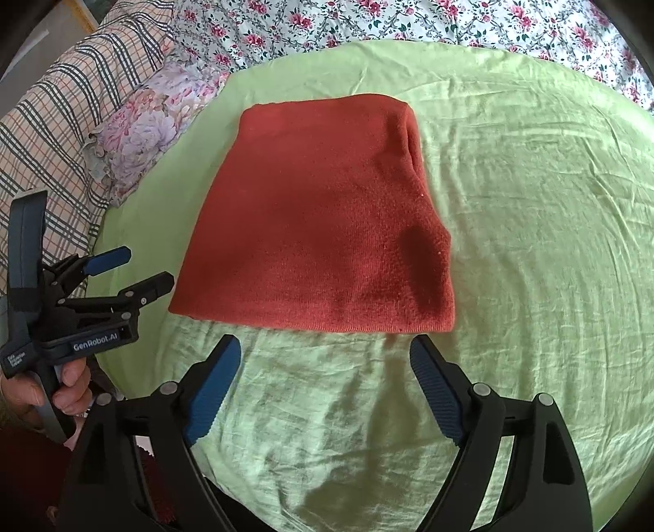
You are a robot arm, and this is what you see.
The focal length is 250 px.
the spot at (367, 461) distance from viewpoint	0.137 m
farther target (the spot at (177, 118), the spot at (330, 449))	the spot at (177, 118)
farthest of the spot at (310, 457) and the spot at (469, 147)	the spot at (469, 147)
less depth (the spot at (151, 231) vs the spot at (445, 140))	the spot at (445, 140)
